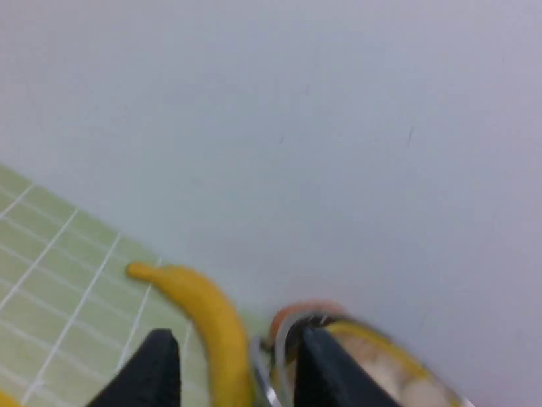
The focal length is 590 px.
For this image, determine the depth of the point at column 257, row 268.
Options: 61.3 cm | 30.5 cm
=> 61.3 cm
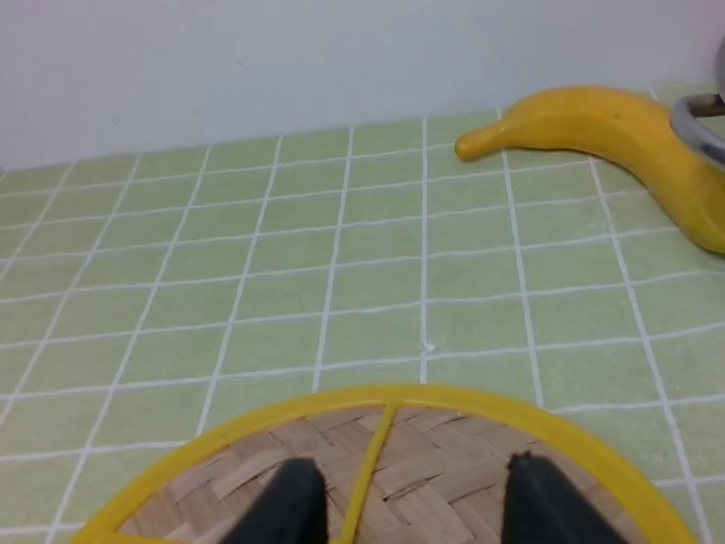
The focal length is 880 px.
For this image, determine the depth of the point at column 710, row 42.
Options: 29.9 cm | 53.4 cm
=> 53.4 cm
